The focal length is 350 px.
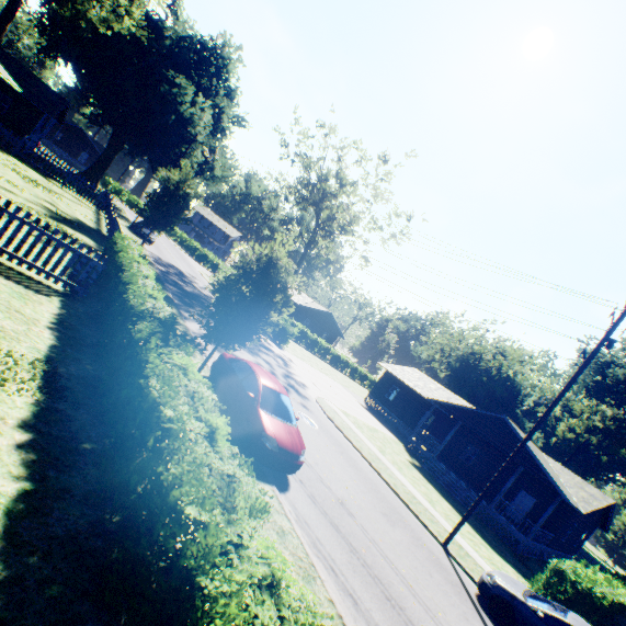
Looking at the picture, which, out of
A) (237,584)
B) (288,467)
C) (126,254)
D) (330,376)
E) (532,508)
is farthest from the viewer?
(330,376)

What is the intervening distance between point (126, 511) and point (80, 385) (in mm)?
3885

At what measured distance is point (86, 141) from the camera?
6733cm

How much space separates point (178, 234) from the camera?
217ft

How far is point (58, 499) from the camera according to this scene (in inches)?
180

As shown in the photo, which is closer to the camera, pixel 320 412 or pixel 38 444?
pixel 38 444

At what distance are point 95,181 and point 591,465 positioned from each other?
296ft

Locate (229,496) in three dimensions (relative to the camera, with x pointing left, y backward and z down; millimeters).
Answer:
(1024, -4196, 2251)

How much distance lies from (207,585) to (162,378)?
3585mm

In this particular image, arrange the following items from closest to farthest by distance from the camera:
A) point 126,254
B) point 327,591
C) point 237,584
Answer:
point 237,584 < point 327,591 < point 126,254

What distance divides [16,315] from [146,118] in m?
43.5

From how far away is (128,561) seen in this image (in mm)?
3811

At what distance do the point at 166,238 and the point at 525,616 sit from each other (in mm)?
61786

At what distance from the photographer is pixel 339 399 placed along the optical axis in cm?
2865

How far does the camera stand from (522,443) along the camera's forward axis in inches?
524

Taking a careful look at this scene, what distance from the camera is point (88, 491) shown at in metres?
4.98

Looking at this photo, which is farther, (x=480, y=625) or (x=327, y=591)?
(x=480, y=625)

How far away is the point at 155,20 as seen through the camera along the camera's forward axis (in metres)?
45.3

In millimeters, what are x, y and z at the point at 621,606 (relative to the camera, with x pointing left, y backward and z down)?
(-20781, -23323, 19889)

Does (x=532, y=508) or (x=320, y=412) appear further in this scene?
(x=532, y=508)

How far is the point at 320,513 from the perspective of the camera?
911 cm

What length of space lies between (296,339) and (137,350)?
41.6m

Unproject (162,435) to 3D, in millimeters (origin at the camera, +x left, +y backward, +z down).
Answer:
(2133, -4871, 1751)
